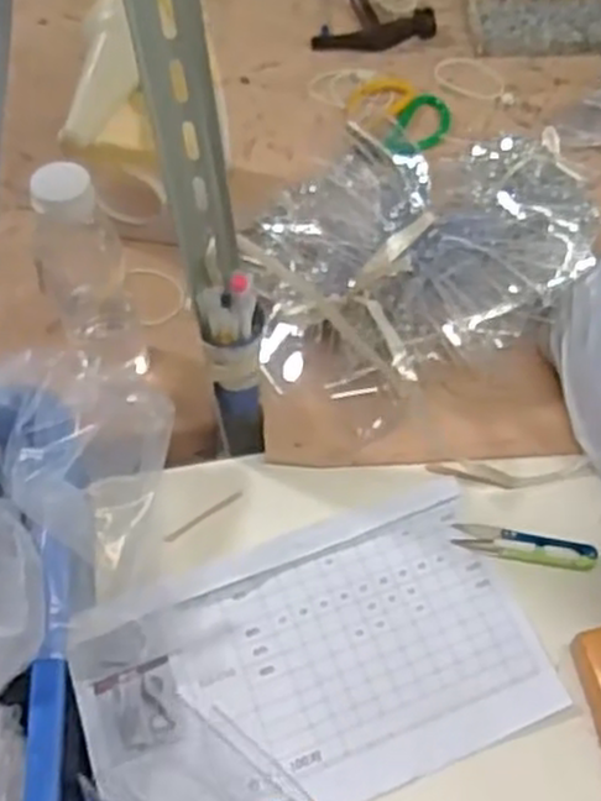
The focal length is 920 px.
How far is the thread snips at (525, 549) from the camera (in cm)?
67.1
